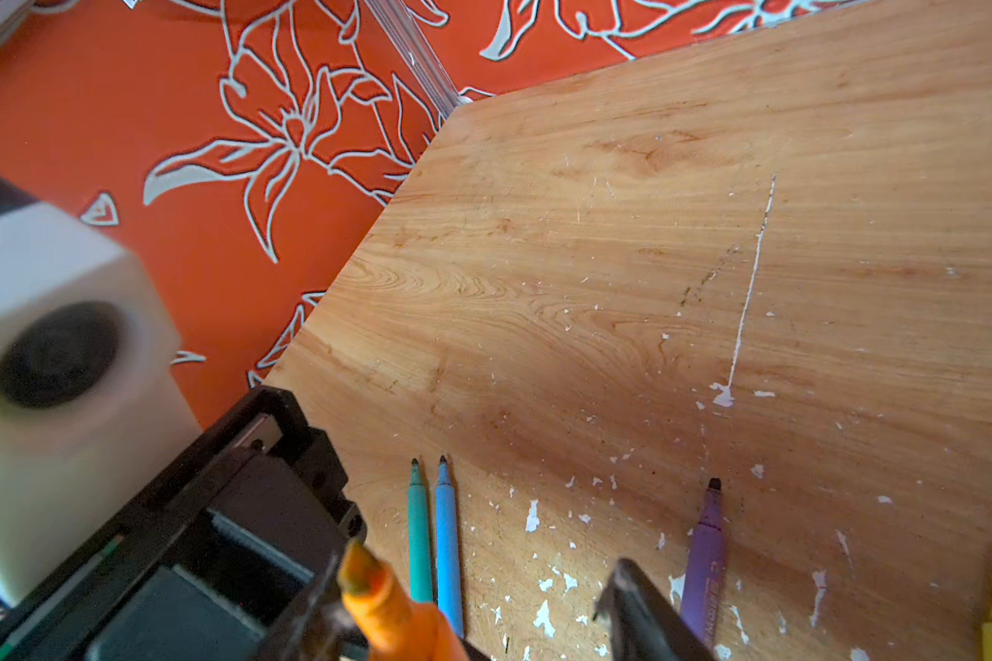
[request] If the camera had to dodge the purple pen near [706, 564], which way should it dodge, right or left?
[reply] left
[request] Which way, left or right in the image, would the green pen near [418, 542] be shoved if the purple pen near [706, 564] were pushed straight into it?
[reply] left
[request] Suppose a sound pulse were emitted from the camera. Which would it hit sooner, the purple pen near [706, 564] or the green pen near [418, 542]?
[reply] the purple pen
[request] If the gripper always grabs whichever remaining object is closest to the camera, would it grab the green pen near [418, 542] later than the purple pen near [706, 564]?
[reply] yes
